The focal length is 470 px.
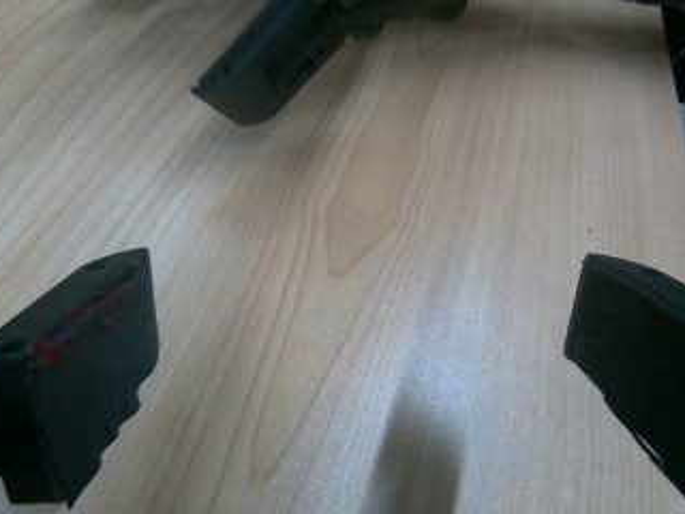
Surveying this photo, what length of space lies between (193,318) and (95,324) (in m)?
0.055

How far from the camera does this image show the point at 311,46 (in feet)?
0.404

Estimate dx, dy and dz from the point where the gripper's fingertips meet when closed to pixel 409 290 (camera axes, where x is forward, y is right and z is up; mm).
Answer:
(28, 16, -2)

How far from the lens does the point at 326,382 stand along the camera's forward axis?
120mm

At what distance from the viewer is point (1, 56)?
156 millimetres

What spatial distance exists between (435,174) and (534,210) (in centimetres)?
3.8

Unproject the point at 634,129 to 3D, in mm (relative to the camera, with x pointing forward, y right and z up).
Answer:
(218, 133, 58)

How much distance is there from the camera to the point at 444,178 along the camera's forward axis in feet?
0.564

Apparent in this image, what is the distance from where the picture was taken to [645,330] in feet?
0.254

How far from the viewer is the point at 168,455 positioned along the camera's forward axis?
103mm

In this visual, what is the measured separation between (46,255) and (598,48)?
0.905 ft

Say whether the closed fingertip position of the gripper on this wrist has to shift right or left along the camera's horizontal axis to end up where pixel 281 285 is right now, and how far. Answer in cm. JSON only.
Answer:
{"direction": "left", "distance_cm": 2.1}

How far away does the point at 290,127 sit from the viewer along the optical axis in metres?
0.169

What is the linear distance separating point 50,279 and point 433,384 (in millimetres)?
106

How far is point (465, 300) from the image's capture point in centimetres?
14.4

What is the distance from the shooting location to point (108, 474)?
0.098m

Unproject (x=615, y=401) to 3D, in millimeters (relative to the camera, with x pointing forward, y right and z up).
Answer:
(84, 48, -26)

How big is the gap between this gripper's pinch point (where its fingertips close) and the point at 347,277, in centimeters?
2.6

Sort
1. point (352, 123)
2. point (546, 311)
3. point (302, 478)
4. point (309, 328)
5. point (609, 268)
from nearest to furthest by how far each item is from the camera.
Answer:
1. point (609, 268)
2. point (302, 478)
3. point (309, 328)
4. point (546, 311)
5. point (352, 123)

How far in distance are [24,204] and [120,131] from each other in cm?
3.9

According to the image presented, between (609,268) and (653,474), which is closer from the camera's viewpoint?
(609,268)

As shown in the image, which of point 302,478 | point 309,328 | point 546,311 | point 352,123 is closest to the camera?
point 302,478

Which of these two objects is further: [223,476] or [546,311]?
[546,311]

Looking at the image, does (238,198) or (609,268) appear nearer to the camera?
(609,268)

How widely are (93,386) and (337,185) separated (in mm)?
108

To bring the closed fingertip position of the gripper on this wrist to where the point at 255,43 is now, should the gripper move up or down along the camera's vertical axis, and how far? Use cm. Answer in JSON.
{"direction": "up", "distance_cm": 6.2}

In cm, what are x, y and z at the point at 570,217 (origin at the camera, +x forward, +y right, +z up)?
(17.5, 8.4, 1.5)
